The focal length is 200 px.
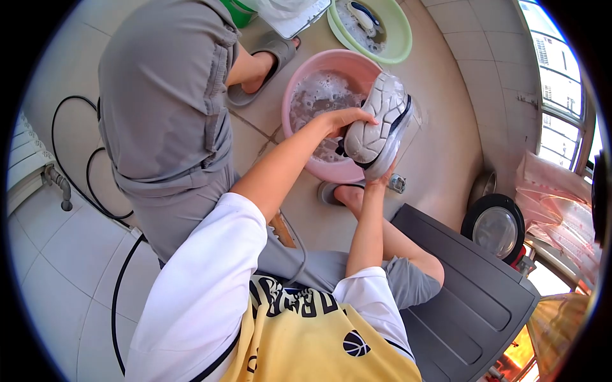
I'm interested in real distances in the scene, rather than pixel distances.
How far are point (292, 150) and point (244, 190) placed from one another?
98mm

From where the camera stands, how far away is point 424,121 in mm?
804

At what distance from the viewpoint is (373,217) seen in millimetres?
411

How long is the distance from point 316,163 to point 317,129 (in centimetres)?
27.4

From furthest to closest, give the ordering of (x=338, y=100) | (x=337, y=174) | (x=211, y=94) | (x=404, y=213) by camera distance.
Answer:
1. (x=404, y=213)
2. (x=337, y=174)
3. (x=338, y=100)
4. (x=211, y=94)

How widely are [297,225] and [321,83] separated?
1.570 ft

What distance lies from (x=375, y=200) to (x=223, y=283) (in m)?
0.388

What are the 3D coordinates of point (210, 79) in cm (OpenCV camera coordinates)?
(-6.4, -7.8, 9.9)

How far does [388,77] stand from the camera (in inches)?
14.22

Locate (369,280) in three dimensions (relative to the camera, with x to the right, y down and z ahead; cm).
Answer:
(10.5, 14.1, 30.4)

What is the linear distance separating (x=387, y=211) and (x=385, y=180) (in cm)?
48.2

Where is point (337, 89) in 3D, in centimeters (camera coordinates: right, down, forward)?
(8.9, -33.3, 52.6)

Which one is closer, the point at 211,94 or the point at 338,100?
the point at 211,94

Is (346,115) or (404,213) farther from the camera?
(404,213)

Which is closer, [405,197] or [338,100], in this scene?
[338,100]

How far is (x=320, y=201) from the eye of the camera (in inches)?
26.94

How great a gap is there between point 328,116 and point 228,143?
8.74 inches

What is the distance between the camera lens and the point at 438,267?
375mm

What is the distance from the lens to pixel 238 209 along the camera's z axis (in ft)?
0.634

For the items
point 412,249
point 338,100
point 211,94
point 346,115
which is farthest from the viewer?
point 338,100

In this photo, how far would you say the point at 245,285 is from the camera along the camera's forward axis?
15.7 centimetres

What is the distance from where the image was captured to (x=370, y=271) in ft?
1.065

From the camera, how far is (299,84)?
1.580ft
